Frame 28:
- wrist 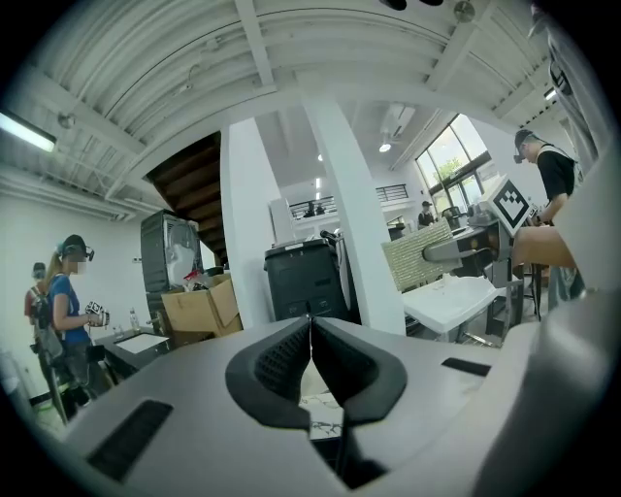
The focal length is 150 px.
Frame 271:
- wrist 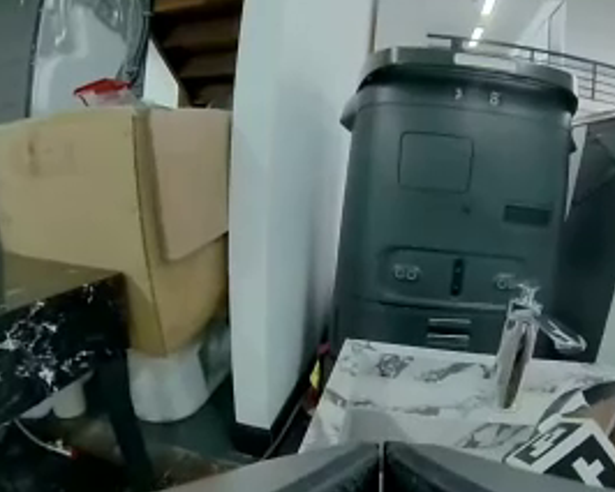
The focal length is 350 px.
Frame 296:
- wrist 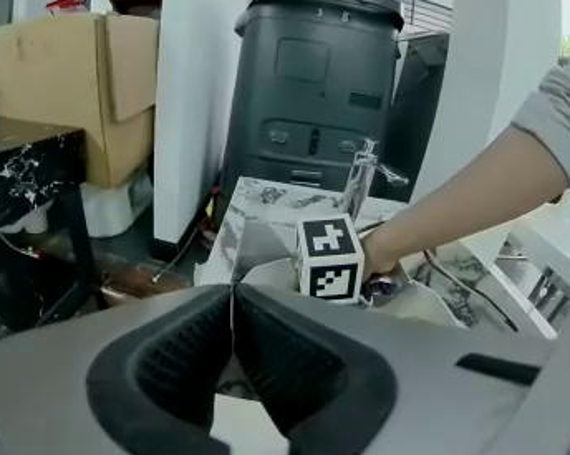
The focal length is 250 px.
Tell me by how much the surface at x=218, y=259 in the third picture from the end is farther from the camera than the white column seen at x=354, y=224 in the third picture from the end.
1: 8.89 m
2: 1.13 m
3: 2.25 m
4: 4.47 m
3
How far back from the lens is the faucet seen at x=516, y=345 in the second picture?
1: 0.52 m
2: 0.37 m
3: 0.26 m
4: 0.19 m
2
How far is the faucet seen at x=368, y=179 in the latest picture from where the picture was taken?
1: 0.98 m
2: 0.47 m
2
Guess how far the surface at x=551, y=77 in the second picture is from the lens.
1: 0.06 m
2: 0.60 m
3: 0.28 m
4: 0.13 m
2
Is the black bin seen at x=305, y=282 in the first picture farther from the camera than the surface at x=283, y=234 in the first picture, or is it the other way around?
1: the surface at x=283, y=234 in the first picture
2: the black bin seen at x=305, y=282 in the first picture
1
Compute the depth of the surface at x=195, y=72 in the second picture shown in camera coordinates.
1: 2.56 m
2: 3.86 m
1
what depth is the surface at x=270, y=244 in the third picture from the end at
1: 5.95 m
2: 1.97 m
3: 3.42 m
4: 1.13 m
2
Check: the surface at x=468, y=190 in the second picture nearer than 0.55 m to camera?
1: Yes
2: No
2
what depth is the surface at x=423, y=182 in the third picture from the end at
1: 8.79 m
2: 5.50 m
2
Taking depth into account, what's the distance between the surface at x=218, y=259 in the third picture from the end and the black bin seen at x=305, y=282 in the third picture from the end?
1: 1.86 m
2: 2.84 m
2
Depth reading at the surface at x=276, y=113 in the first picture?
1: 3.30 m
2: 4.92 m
1
